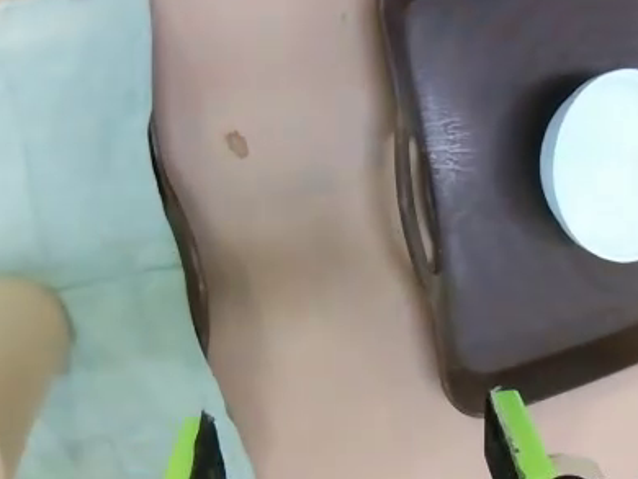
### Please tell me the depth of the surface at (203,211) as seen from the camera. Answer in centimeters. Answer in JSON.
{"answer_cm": 34}

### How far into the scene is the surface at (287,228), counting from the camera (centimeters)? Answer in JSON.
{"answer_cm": 36}

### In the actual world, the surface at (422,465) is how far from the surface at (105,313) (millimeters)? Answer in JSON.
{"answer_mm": 254}

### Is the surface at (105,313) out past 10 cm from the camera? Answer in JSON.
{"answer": true}

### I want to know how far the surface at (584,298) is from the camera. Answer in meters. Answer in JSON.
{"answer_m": 0.39}

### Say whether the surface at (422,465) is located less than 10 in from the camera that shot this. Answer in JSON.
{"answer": false}

